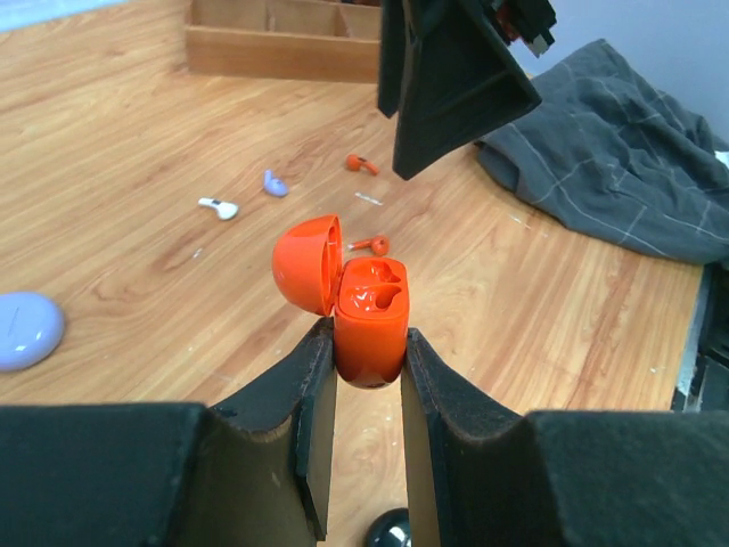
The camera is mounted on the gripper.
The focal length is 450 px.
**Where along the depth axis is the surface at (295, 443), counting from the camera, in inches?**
Estimated at 2.9 in.

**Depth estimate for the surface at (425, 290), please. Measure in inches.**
It's about 14.0 in away.

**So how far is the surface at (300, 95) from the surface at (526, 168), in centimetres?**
25.4 cm

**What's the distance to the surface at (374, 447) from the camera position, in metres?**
I'd say 0.275 m.

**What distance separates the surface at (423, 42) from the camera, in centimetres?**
About 18.5 cm.

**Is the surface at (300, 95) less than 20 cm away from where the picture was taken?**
no

